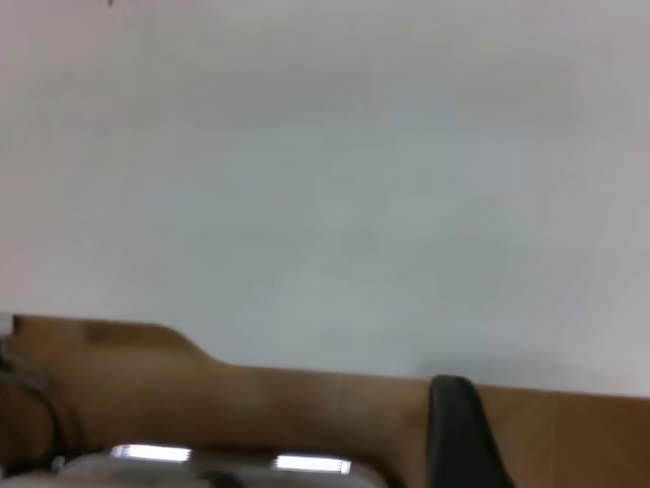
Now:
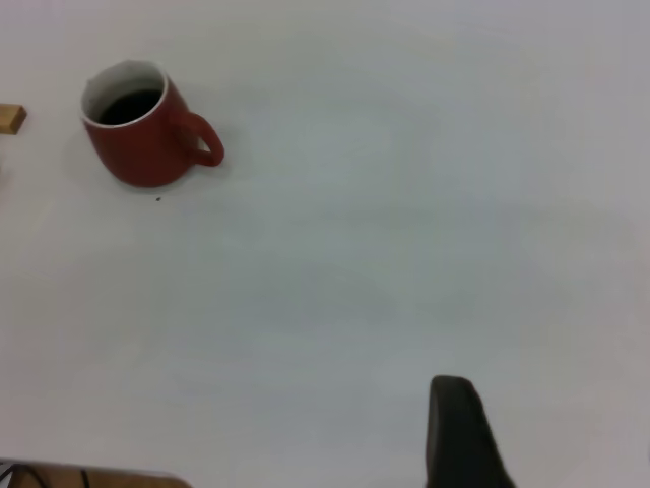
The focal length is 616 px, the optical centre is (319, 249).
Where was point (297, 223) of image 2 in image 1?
[294, 40]
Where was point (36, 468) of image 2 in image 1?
[36, 321]
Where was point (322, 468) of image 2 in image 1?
[330, 318]
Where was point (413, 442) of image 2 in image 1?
[425, 291]
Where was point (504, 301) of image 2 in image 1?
[534, 133]
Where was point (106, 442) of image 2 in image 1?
[105, 294]
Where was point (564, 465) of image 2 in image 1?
[582, 312]
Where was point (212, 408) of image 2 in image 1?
[212, 258]
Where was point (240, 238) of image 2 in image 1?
[228, 61]
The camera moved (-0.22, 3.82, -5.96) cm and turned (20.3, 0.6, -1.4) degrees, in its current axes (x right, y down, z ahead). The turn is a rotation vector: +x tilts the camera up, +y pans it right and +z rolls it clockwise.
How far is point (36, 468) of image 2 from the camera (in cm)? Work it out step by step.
Match in image 1: (36, 321)
Lens distortion: small
Corrected for the turn = (36, 321) rotated by (-20.3, -0.6, 1.4) degrees = (-9, 555)
Shift in y = 555 − 468 = 87 px
Pixels from centre = 555 − 249 = 306 px
Depth = (focal length × move down − pixels from centre × move ahead) ÷ shift = (616 × 3.82 − 306 × (-5.96)) ÷ 87 = (2353.12 − (-1823.76)) ÷ 87 = 4176.88 ÷ 87 = 48.0 cm
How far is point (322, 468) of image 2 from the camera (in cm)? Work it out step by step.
Match in image 1: (330, 318)
Lens distortion: small
Corrected for the turn = (330, 318) rotated by (-20.3, -0.6, 1.4) degrees = (320, 559)
Shift in y = 559 − 468 = 91 px
Pixels from centre = 559 − 249 = 310 px
Depth = (focal length × move down − pixels from centre × move ahead) ÷ shift = (616 × 3.82 − 310 × (-5.96)) ÷ 91 = (2353.12 − (-1847.6)) ÷ 91 = 4200.72 ÷ 91 = 46.2 cm
